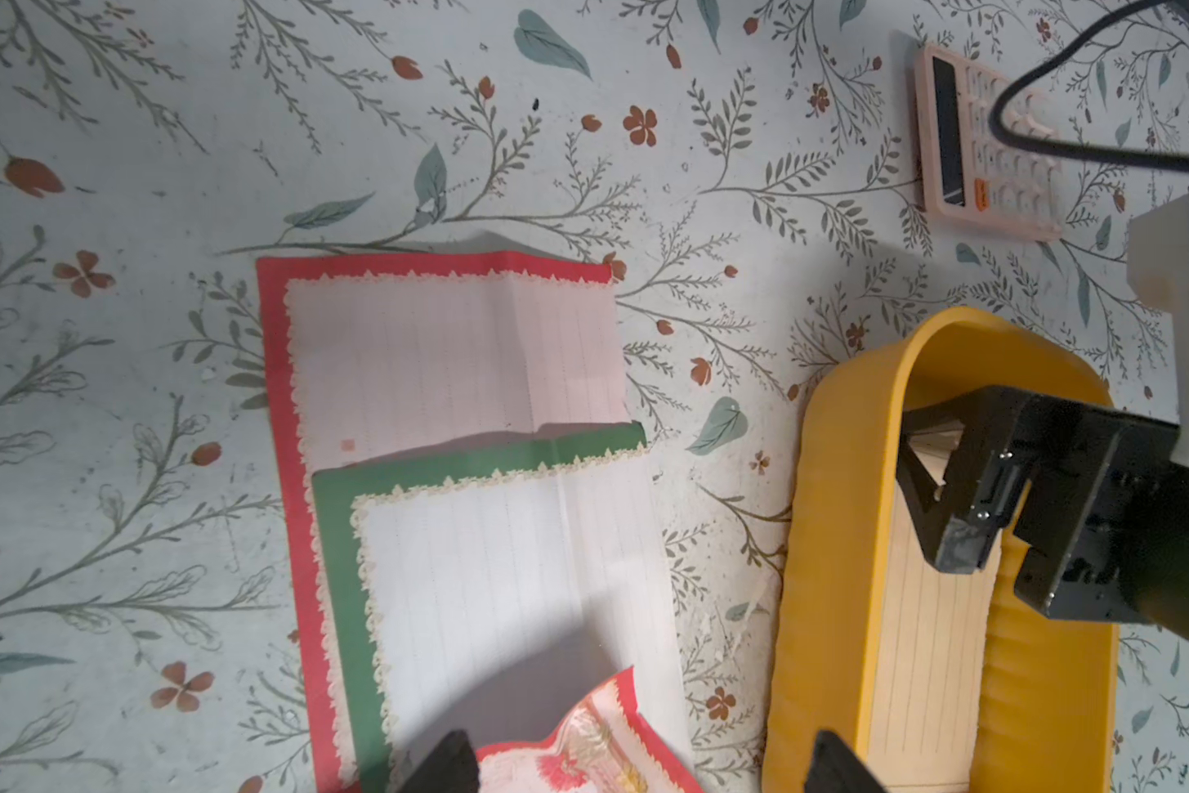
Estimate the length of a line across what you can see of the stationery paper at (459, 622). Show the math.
Real span ~ 12.0 cm
Edge pixels: (337, 642), (670, 588)
Span in the image = sqrt((670 - 337)**2 + (642 - 588)**2) = 337 px
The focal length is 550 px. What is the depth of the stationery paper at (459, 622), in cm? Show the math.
Distance from the camera = focal length * real span / span in the image = 550 * 12.0 / 337 = 19.6 cm
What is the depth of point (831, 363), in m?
0.273
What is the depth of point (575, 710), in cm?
18.5
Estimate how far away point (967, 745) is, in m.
0.289
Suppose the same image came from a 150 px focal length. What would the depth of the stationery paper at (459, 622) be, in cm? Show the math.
Distance from the camera = focal length * real span / span in the image = 150 * 12.0 / 337 = 5.3 cm
